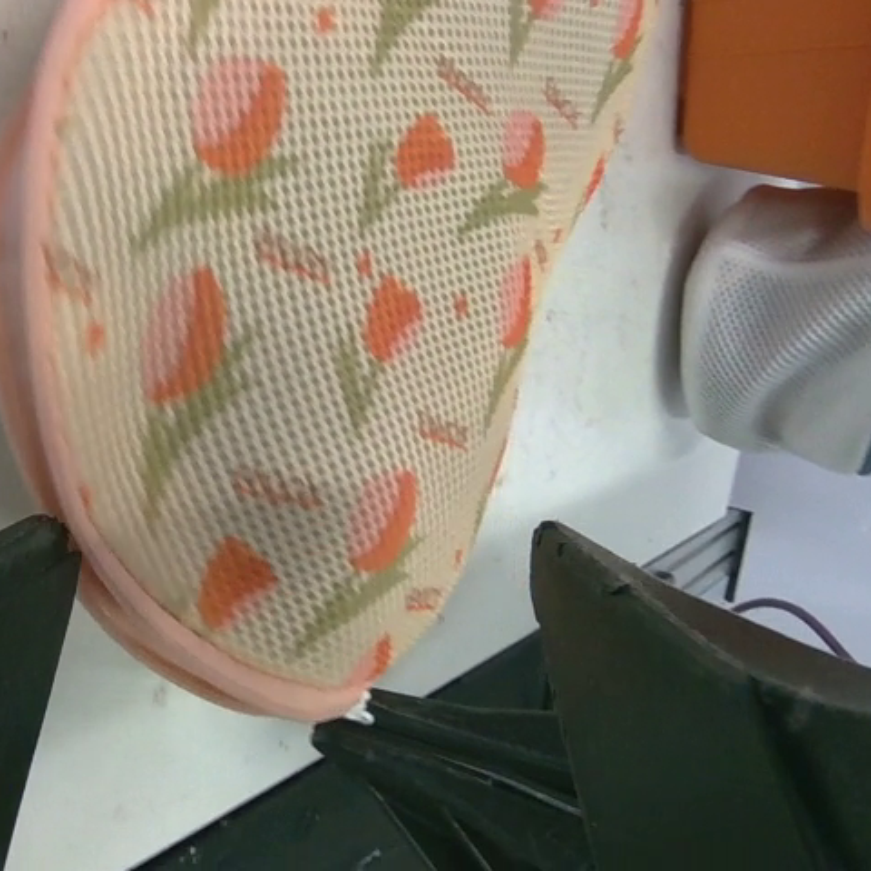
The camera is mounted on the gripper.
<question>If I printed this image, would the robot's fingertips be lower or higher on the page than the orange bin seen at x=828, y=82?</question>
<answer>lower</answer>
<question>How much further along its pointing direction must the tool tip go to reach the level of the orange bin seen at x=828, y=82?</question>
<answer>~0.273 m</answer>
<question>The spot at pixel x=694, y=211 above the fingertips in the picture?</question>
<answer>yes</answer>
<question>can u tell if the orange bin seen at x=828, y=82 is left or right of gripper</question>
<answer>right</answer>
